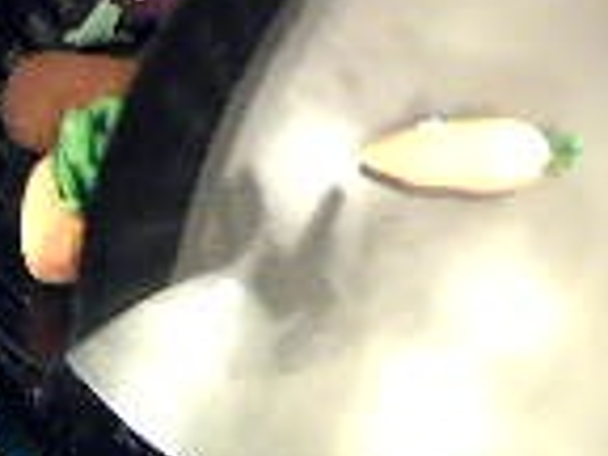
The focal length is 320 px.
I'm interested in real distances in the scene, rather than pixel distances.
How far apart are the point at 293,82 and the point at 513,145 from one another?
0.200 m

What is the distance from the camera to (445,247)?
26.6 centimetres

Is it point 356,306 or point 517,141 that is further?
point 356,306

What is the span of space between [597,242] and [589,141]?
0.130 meters

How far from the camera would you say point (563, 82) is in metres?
0.264

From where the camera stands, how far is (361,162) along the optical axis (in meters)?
0.276

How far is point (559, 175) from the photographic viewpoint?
25.9 cm

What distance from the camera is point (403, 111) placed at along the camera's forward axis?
27.6 centimetres

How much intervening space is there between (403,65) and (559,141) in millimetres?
177

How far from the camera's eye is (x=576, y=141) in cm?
22.8

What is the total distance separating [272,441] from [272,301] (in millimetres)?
126

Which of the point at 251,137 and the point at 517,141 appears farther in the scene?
the point at 251,137

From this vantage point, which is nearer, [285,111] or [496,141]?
[496,141]

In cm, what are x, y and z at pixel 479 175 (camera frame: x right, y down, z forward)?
(13.2, -4.3, 22.1)

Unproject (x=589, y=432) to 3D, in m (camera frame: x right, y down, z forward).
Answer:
(0.313, 0.277, 0.237)

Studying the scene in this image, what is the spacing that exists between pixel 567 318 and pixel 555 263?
69 mm

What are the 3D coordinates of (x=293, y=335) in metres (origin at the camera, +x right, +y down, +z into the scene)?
(-0.013, 0.087, 0.273)

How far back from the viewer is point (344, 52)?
0.283 m

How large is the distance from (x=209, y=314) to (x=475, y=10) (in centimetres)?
39.9

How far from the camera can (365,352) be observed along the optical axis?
26.7cm

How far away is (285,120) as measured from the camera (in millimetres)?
283
